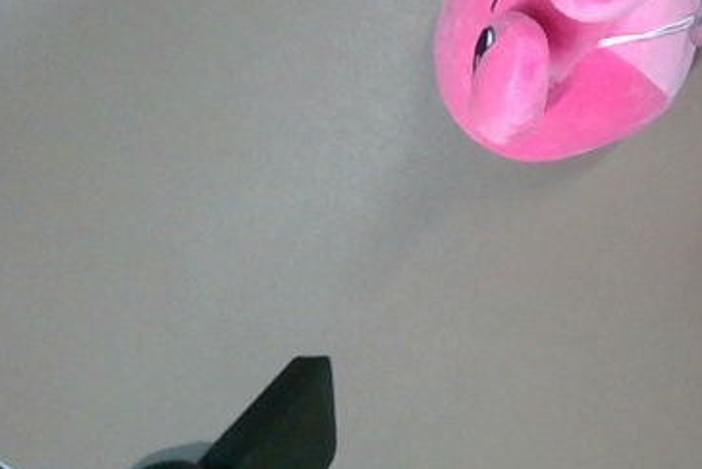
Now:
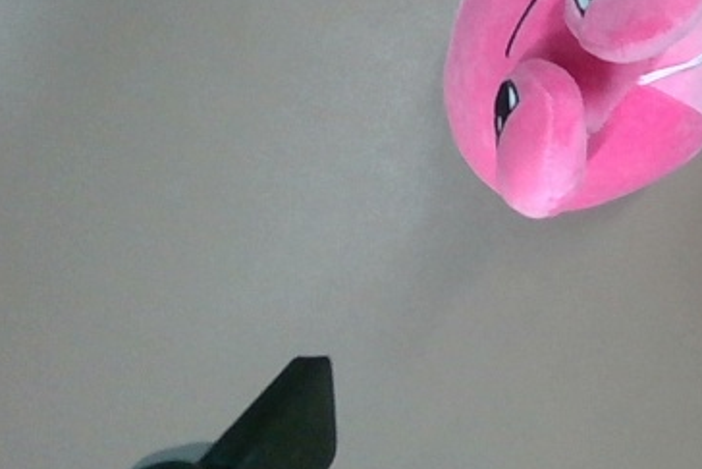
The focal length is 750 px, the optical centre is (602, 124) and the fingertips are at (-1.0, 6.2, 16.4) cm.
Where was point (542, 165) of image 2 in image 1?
[507, 94]
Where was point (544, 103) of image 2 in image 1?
[515, 44]
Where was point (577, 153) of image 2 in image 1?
[538, 90]
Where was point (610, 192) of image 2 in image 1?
[567, 142]
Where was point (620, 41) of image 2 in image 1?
[583, 1]
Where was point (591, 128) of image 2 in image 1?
[554, 77]
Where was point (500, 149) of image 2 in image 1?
[474, 85]
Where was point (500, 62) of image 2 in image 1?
[485, 15]
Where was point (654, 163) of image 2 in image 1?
[609, 120]
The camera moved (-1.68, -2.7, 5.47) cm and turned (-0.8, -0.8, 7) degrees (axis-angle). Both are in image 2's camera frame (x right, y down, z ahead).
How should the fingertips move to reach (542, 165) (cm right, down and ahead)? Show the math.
In image 1: (507, 94)
Lens distortion: small
With the camera's turn undone = (507, 94) rotated by (0.8, 0.8, -7) degrees = (514, 95)
Shift in y = 95 - 165 = -70 px
Pixels from centre = 95 - 124 = -29 px
Depth = (focal length * move down - pixels from centre * move ahead) / shift = (750 * (-2.7) - (-29) * 5.47) / (-70) = (-2025 - (-158.63)) / (-70) = -1866.37 / (-70) = 26.7 cm
Right of the camera = (x - centre x) * depth / focal length = (542 - 602) * 26.7 / 750 = -2.1 cm
Down from the camera = (y - centre y) * depth / focal length = (165 - 124) * 26.7 / 750 = 1.5 cm
From the fingertips = (right, down, depth) - fingertips = (-2.1, 1.5, 26.7) - (-1.0, 6.2, 16.4) = (-1.1, -4.7, 10.3) cm
If I closed now, would that point be between the fingertips? no
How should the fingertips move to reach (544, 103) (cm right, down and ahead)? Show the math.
In image 1: (515, 44)
Lens distortion: small
With the camera's turn undone = (515, 44) rotated by (0.8, 0.8, -7) degrees = (516, 44)
Shift in y = 44 - 103 = -59 px
Pixels from centre = 44 - 124 = -80 px
Depth = (focal length * move down - pixels from centre * move ahead) / shift = (750 * (-2.7) - (-80) * 5.47) / (-59) = (-2025 - (-437.6)) / (-59) = -1587.4 / (-59) = 26.9 cm
Right of the camera = (x - centre x) * depth / focal length = (544 - 602) * 26.9 / 750 = -2.1 cm
Down from the camera = (y - centre y) * depth / focal length = (103 - 124) * 26.9 / 750 = -0.8 cm
From the fingertips = (right, down, depth) - fingertips = (-2.1, -0.8, 26.9) - (-1.0, 6.2, 16.4) = (-1.1, -7.0, 10.5) cm
If I closed now, would that point be between the fingertips? no
